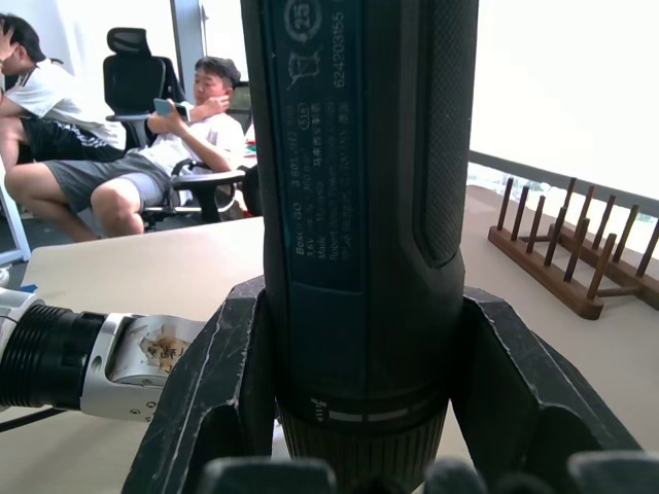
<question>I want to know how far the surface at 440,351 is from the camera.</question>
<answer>7.2 cm</answer>
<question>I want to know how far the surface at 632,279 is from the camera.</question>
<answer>47.9 cm</answer>
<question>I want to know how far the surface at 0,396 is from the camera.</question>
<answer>21.9 cm</answer>
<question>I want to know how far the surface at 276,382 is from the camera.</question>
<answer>8.1 cm</answer>
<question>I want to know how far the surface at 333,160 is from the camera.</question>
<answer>5.9 cm</answer>
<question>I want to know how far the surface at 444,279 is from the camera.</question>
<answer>6.7 cm</answer>
